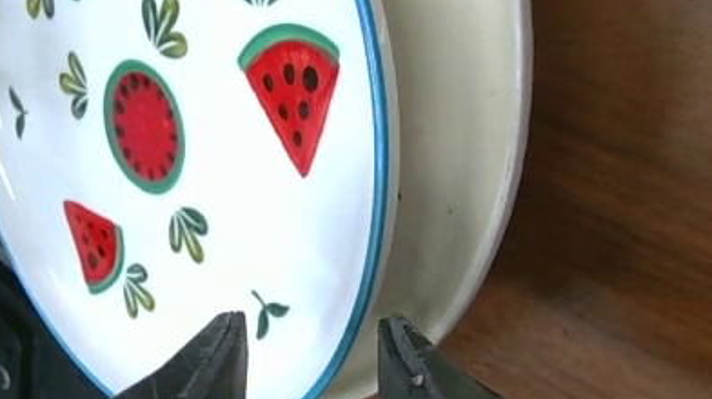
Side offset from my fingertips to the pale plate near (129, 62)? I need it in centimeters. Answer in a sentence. To be in line with the pale plate near (129, 62), the fingertips should slide 5.5 cm left.
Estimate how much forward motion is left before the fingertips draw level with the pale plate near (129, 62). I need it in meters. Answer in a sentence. To be level with the pale plate near (129, 62), the gripper must still advance 0.099 m.
